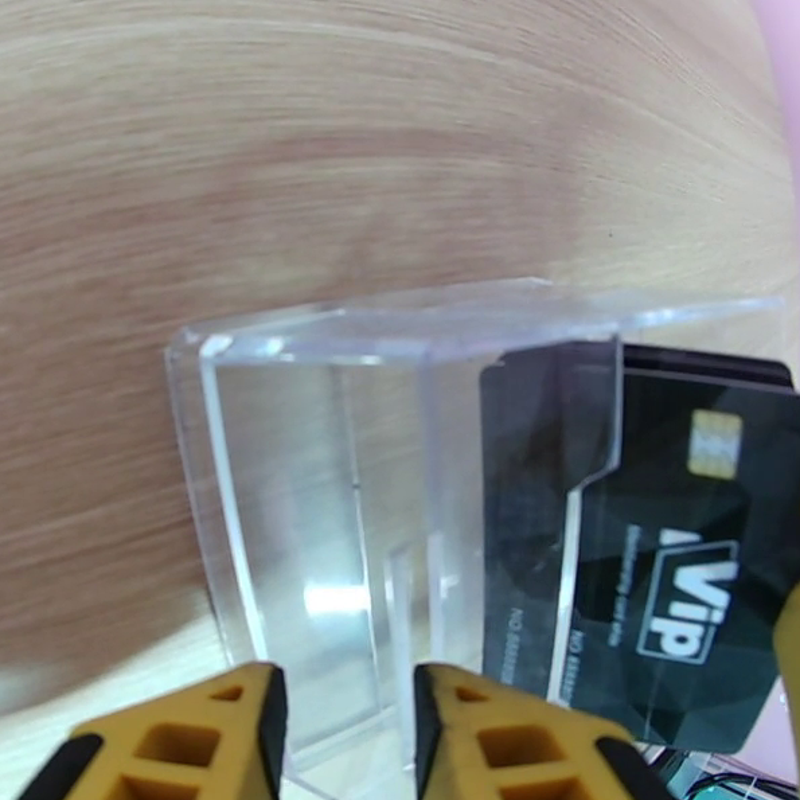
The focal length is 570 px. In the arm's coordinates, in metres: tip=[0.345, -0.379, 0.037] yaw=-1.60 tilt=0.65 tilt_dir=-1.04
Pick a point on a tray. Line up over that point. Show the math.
Tray: at (334, 323)
Where the gripper would land: (278, 621)
Offset right in the picture ≈ 0.010 m
Offset up in the picture ≈ 0.060 m
Picture right, in the arm's axes = (cos(yaw), sin(yaw)) = (cos(-1.60), sin(-1.60)) = (-0.029, -1.000)
Picture up, in the arm's axes = (-sin(yaw), cos(yaw)) = (1.000, -0.029)
Move = offset right · picture right + offset up · picture up = 0.010 · (-0.029, -1.000) + 0.060 · (1.000, -0.029) = (0.060, -0.012) m
Target = tip + move = (0.345, -0.379) + (0.060, -0.012) = (0.405, -0.391) m
Distance to move = √(0.060² + (-0.012)²) = 0.061 m
Already lined up (within 0.02 m)? 0.061 ≥ 0.02, so no
